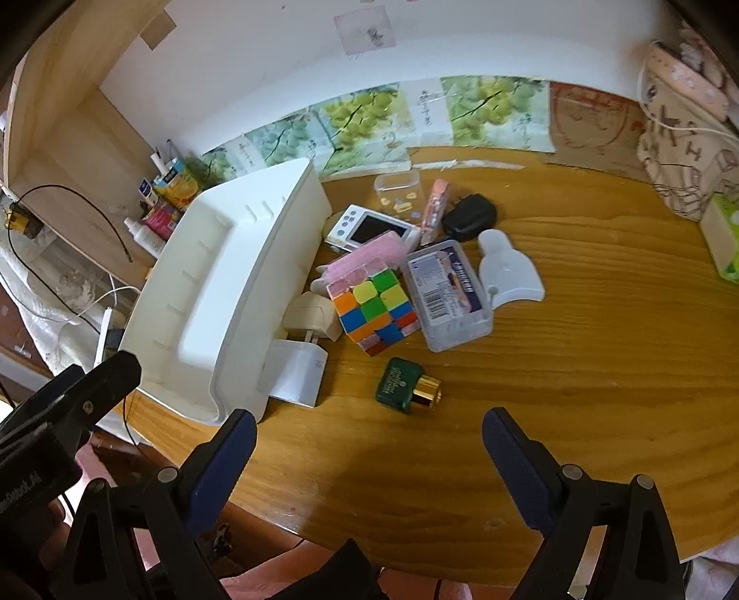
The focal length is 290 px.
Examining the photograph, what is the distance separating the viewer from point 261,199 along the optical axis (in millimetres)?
406

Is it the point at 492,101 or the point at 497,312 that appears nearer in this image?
the point at 497,312

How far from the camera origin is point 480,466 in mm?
190

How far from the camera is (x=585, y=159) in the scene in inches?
11.86

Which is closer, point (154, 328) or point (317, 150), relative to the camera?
point (154, 328)

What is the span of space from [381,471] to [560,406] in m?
0.16

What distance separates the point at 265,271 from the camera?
26.9cm

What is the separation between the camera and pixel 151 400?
345 mm

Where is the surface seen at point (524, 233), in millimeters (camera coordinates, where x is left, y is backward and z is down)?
(-165, -279, -75)

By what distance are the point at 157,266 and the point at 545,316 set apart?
50.2 centimetres

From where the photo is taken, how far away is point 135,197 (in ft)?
1.57

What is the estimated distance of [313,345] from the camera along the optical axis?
10.22 inches

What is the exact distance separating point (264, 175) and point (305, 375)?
0.28 metres

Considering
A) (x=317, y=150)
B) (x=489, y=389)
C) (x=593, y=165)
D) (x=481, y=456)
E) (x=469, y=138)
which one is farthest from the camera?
(x=317, y=150)

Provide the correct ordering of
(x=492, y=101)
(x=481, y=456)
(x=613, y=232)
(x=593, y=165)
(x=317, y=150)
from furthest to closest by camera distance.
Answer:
(x=317, y=150), (x=492, y=101), (x=593, y=165), (x=613, y=232), (x=481, y=456)

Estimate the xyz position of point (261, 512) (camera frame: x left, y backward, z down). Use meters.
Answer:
(0.107, -0.219, 0.205)

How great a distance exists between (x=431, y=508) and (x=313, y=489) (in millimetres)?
106

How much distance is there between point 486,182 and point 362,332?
25.6cm

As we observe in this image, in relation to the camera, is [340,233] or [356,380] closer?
[356,380]

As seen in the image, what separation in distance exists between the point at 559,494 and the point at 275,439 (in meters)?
0.26

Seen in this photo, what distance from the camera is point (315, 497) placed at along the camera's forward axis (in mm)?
215

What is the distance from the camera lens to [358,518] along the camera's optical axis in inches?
7.70

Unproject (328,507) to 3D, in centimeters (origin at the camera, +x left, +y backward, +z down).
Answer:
(3.6, -20.7, 17.8)
